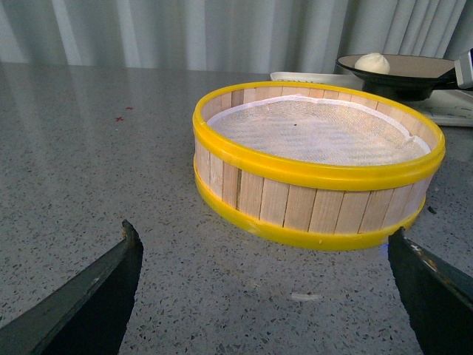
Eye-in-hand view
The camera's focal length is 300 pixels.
To be in line with the yellow-rimmed wooden steamer basket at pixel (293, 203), the fingertips should slide 29 mm to the right.
The fingertips would draw even with the yellow-rimmed wooden steamer basket after a forward move of 84 mm.
